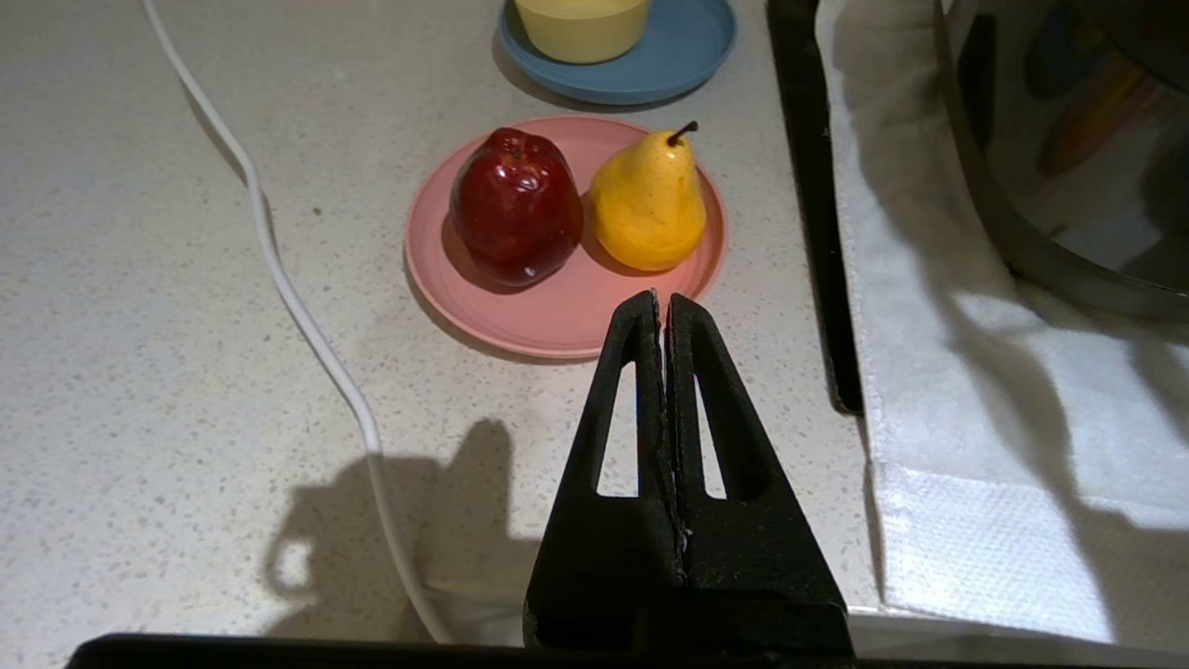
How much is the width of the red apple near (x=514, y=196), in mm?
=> 70
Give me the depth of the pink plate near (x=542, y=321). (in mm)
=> 363
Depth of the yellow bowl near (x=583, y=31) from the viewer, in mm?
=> 465
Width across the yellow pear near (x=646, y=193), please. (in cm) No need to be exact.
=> 6
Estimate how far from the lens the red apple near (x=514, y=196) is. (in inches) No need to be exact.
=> 12
